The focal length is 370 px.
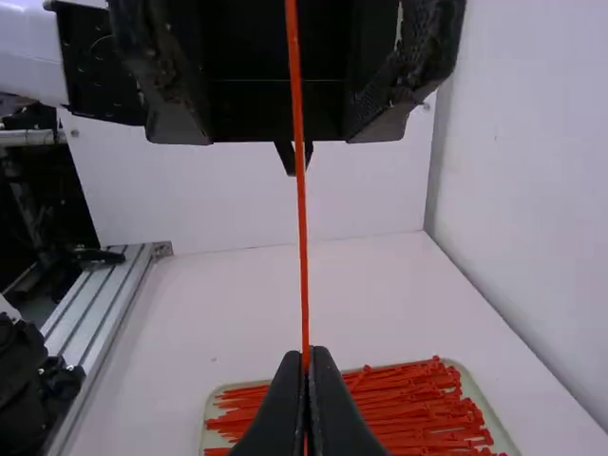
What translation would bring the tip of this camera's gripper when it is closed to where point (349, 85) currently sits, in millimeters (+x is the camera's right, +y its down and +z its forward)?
(14, -85, 33)

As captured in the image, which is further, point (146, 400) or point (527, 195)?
point (527, 195)

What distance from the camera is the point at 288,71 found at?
0.132 m

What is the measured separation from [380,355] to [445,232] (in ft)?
1.387

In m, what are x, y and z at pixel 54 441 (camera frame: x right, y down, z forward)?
(-0.292, 0.244, 0.430)

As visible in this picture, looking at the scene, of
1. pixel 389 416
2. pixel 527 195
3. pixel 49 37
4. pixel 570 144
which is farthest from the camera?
pixel 527 195

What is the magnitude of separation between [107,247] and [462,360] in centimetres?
76.6

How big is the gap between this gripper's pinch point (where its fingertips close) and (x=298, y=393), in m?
0.026

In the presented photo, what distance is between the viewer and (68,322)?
62.0 cm

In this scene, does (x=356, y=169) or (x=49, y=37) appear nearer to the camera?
(x=49, y=37)

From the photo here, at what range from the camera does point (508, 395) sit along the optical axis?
1.679ft

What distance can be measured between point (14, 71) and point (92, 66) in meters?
0.052

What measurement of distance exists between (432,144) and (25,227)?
6.510 feet

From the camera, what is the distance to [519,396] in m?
0.511

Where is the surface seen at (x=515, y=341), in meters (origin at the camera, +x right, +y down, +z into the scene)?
(0.342, 0.178, 0.602)

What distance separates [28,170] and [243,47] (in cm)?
201.5

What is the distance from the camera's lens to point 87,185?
30.88 inches

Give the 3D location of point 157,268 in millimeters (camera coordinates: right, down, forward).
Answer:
(-330, 80, 828)

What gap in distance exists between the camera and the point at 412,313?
2.197ft

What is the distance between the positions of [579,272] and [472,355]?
19.4 cm

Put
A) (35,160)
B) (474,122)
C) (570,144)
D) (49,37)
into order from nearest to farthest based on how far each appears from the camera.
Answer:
(49,37), (570,144), (474,122), (35,160)

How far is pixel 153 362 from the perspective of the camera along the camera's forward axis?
58.3 centimetres

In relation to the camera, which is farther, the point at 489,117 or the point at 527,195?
the point at 489,117

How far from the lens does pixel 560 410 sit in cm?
48.9

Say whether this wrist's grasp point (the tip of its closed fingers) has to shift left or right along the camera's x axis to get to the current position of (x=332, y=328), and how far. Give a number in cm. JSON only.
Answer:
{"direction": "right", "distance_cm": 4.5}

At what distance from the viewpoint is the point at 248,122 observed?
13.3cm

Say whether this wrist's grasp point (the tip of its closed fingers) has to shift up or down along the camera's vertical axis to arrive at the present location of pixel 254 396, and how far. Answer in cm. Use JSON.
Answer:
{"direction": "down", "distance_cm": 19.3}
